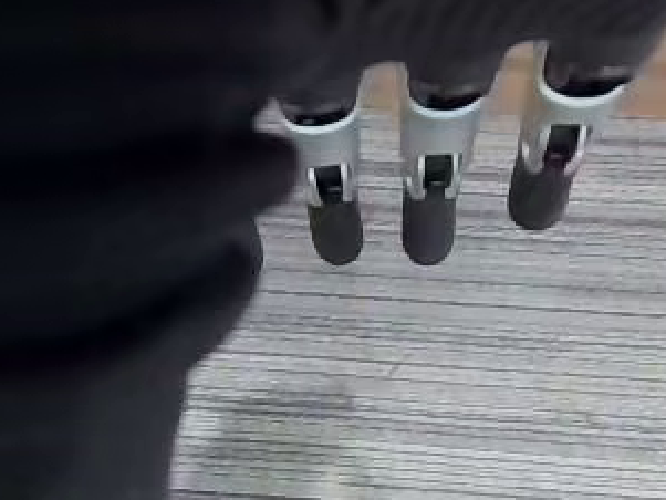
How far into the scene is the spot at (359, 304), counting from the camera?
Answer:
about 689 mm
Range to the spot at (352, 100)?
Answer:
about 167 mm
Please tell me the depth of the spot at (456, 450) as seen from the camera.
Answer:
about 637 mm
Say the depth of the spot at (651, 492).
Answer:
about 626 mm
The spot at (136, 419) or the spot at (198, 492): which one is nearer the camera?
Answer:
the spot at (136, 419)
From the spot at (359, 304), how far is the spot at (651, 492)?
Answer:
about 321 mm
